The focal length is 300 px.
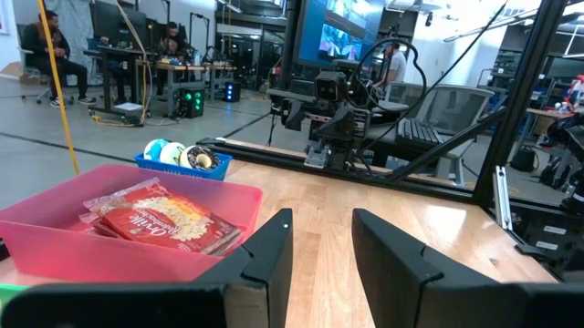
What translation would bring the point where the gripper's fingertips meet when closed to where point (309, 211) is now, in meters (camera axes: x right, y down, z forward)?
(0.019, 0.063, 0.445)

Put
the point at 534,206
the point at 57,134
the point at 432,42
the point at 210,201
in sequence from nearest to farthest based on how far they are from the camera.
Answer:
the point at 210,201, the point at 534,206, the point at 57,134, the point at 432,42

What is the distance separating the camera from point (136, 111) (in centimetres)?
397.1

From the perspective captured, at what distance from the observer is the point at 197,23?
4.535 metres

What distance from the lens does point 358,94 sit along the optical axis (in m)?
0.639

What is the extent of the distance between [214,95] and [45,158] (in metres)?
3.124

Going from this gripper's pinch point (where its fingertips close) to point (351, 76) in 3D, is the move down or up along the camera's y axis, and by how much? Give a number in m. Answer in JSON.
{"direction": "up", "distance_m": 0.203}

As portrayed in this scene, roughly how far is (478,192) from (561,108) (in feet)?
15.181

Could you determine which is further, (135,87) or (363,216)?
(135,87)

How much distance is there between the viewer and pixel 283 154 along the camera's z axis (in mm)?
820

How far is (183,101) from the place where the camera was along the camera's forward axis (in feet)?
14.967

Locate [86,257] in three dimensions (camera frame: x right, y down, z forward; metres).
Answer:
(-0.207, 0.089, 0.291)

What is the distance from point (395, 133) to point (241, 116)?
4175 millimetres

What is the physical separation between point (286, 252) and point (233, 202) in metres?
0.372

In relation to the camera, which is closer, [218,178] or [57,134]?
[218,178]

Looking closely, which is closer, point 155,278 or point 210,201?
point 155,278

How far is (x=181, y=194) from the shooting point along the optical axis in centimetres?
45.6

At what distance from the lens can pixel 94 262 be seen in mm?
293

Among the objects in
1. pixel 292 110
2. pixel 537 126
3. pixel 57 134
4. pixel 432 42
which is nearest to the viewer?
pixel 292 110

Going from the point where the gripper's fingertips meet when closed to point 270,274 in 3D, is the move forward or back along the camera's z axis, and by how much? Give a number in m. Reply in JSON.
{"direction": "back", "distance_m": 0.047}

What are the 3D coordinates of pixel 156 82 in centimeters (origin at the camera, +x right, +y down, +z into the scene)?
(-206.6, -128.4, 441.1)

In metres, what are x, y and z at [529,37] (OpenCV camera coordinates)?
(0.485, -0.269, 0.603)

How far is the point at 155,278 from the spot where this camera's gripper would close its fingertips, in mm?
257

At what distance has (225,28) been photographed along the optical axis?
4860 millimetres

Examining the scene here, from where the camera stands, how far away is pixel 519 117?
640 millimetres

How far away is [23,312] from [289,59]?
4.043ft

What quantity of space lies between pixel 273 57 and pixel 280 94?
410.8 centimetres
